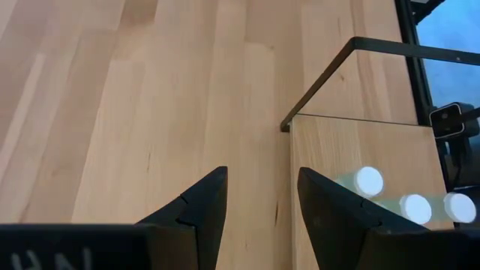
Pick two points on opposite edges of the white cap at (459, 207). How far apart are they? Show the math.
Real size ≈ 2.7 cm
Edge pixels: (459, 193), (459, 222)
Apparent size = 222 - 193 = 29 px
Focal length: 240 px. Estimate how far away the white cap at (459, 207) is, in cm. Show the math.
Distance from the camera = focal length * real size / apparent size = 240 * 2.7 / 29 = 22.3 cm
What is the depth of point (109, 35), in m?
0.349
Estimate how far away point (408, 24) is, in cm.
43.8
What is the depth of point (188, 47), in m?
0.362
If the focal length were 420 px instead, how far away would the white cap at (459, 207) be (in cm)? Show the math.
Distance from the camera = focal length * real size / apparent size = 420 * 2.7 / 29 = 39.1 cm
